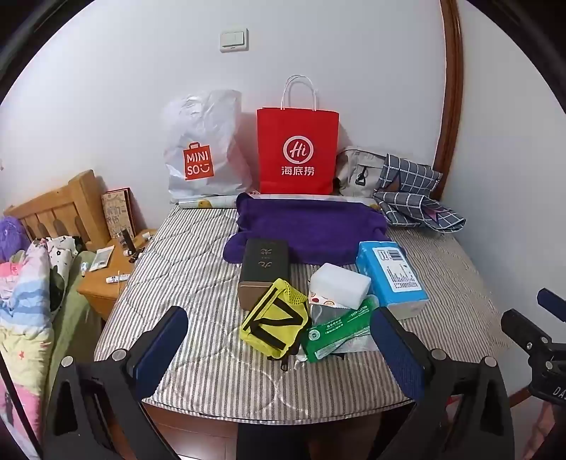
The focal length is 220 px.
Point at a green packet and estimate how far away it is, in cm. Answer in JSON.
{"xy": [336, 333], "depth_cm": 28.5}
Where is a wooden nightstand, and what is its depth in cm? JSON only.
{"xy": [103, 280], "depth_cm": 58.7}
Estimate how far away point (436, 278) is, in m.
0.41
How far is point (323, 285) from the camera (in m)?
0.31
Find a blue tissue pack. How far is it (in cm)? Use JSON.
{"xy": [391, 276], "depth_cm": 33.6}
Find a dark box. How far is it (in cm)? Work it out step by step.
Position in the image: (265, 269)
Edges: (240, 273), (290, 277)
Apparent size = sqrt((290 - 240)**2 + (277 - 273)**2) = 50 px
Real size ~ 7.8 cm
Distance from the camera = focal length * real size / apparent size = 220 * 7.8 / 50 = 34.3 cm
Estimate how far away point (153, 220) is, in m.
0.83
